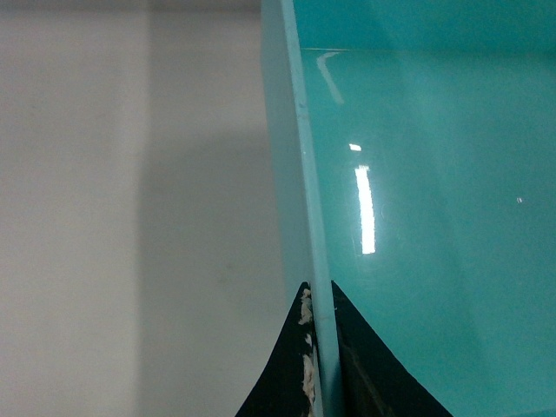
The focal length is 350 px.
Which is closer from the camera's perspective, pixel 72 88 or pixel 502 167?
pixel 502 167

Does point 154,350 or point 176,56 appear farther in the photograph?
point 176,56

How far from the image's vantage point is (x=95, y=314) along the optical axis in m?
0.226

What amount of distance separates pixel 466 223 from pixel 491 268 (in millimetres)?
28

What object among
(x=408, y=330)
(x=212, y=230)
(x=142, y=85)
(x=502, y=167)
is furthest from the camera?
(x=142, y=85)

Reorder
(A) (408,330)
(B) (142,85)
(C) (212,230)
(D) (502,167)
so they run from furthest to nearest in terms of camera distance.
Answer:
(B) (142,85) > (C) (212,230) > (D) (502,167) > (A) (408,330)

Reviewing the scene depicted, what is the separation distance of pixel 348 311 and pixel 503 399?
0.154 metres

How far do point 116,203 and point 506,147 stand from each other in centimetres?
26.6

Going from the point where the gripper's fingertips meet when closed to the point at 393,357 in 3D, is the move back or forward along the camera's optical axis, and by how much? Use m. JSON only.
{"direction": "back", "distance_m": 0.030}

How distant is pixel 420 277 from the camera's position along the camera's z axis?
0.189 m

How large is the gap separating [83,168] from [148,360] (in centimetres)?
14.8

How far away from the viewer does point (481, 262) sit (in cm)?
19.7

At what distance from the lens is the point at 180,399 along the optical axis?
21.4 cm

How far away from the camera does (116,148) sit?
0.888 ft

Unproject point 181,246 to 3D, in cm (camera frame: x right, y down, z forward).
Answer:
(-7.4, 2.1, 24.8)

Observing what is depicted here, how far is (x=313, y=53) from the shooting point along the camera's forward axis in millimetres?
219

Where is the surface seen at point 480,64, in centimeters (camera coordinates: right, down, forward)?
(13.2, -10.4, 23.7)

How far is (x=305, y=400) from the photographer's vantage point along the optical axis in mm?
62

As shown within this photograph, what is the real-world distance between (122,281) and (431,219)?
199mm

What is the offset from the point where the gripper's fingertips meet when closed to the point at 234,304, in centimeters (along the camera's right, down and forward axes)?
(-4.3, 3.6, 13.6)

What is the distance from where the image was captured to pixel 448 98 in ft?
0.738

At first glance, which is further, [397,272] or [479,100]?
[479,100]

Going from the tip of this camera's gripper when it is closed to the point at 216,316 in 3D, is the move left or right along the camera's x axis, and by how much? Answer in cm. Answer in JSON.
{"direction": "left", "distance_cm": 5.4}

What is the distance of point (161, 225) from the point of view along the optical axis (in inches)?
9.94

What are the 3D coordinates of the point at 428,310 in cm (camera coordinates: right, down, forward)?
(7.5, 4.9, 18.5)

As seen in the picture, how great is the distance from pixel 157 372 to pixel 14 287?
0.108 m

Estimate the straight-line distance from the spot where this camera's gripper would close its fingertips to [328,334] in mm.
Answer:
24
